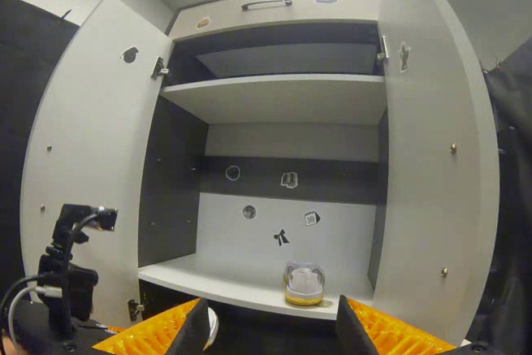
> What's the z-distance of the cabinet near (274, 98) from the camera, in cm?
About 52.5 cm.
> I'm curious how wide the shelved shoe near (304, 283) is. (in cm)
Something like 6.7 cm.
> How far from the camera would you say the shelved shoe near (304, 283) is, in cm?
Approximately 39.9 cm.
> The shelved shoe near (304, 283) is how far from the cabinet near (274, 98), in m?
roughly 0.424 m
